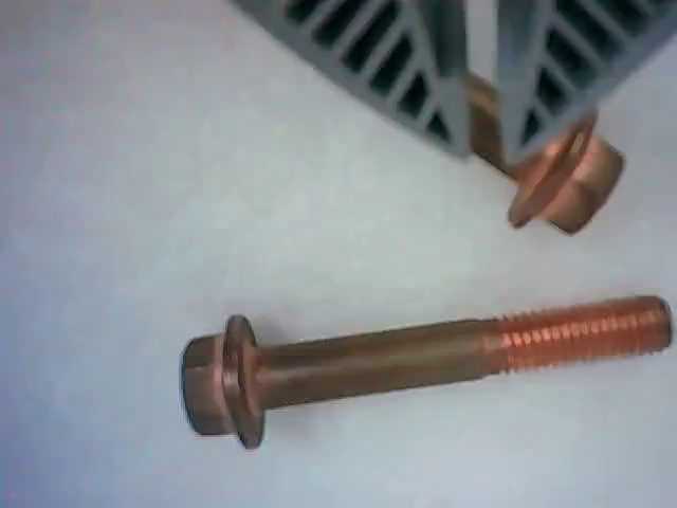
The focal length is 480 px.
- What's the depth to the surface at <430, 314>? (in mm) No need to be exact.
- 177 mm
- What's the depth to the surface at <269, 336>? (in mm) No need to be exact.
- 176 mm
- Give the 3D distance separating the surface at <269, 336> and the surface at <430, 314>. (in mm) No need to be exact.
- 60 mm
